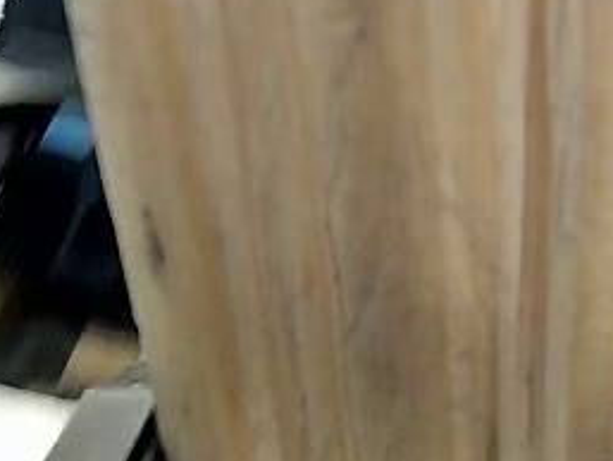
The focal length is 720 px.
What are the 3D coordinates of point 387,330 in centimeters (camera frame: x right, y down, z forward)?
(0.7, 0.9, 6.1)

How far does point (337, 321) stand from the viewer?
0.203ft

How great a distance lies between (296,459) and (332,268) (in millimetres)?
19

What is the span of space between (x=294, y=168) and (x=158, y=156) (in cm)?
1.2

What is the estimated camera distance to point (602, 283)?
0.060 meters

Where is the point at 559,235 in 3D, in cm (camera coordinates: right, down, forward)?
(2.1, 0.0, 5.9)

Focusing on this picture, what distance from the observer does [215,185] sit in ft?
0.204

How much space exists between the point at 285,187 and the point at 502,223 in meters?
0.018

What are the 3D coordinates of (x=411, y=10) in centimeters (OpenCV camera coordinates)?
(0.8, -1.7, 5.8)

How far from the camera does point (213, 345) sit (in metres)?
0.065

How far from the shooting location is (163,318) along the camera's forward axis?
0.066 metres

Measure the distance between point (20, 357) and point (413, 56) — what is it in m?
0.103

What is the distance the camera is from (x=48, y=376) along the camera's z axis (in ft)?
0.441

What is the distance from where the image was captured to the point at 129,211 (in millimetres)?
66

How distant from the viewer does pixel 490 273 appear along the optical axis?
0.060 meters

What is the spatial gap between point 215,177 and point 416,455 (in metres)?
0.030

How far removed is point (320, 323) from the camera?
62 millimetres

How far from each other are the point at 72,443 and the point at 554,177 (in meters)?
0.051
